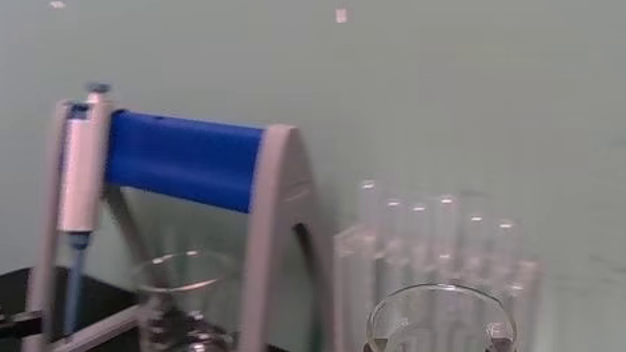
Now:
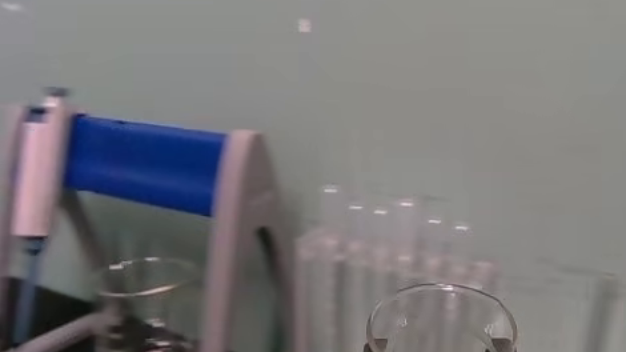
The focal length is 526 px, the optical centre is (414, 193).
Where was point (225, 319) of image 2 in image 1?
[263, 316]
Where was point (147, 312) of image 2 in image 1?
[189, 304]
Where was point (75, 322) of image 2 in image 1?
[120, 313]
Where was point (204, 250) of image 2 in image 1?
[243, 244]
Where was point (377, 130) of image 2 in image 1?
[416, 123]
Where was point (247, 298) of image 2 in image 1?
[285, 292]
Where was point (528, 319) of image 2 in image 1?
[574, 320]
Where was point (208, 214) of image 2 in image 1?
[245, 209]
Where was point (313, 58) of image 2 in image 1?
[350, 49]
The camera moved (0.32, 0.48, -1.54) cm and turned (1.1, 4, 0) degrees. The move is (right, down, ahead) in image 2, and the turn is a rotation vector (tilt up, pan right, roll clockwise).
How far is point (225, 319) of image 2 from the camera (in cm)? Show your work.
Same point in image 1: (263, 316)
Lens distortion: small
Corrected for the turn = (263, 316) rotated by (-1.1, -4, 0) degrees = (222, 330)
Disparity in y = 330 - 319 = 11 px
Pixels from centre = 330 - 193 = 137 px
Depth = (focal length · move down - pixels from centre · move ahead) / disparity = (526 · 0.48 - 137 · (-1.54)) / 11 = (252.48 - (-210.98)) / 11 = 463.46 / 11 = 42.1 cm
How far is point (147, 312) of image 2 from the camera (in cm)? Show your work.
Same point in image 1: (189, 304)
Lens distortion: small
Corrected for the turn = (189, 304) rotated by (-1.1, -4, 0) degrees = (143, 318)
Disparity in y = 318 - 312 = 6 px, too small to triangulate
Depth by eye ≈ 48.3 cm
